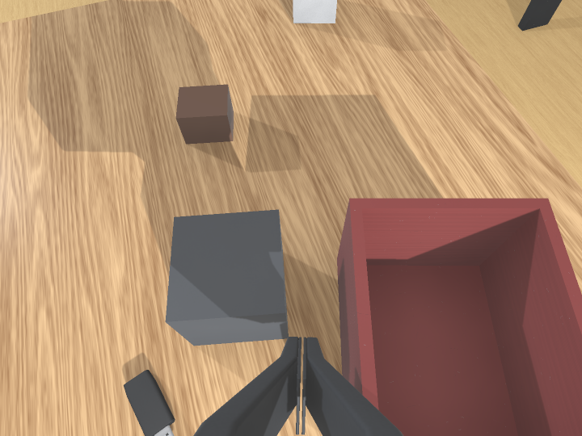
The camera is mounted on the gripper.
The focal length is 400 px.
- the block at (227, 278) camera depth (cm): 18
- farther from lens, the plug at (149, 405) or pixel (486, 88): pixel (486, 88)
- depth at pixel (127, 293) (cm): 24
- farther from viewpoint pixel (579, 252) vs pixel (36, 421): pixel (579, 252)
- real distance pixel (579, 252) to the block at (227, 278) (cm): 22
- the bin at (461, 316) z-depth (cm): 22
